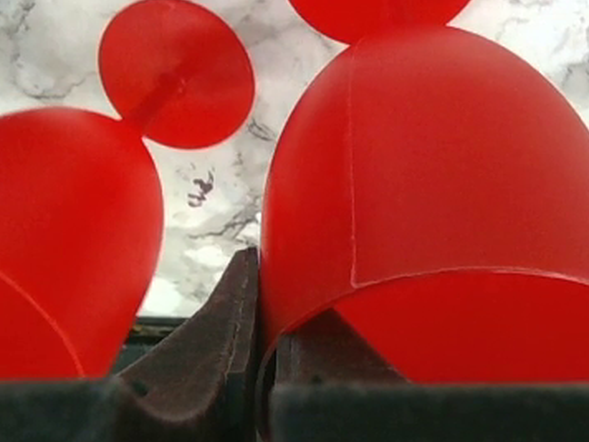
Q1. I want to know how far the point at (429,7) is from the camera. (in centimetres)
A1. 23.1

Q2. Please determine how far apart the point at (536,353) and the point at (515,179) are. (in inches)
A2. 2.1

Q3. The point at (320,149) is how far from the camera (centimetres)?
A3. 11.7

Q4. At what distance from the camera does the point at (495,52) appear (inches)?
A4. 5.0

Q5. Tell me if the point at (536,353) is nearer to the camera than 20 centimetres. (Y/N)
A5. Y

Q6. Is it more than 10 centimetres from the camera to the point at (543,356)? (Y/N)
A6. Y

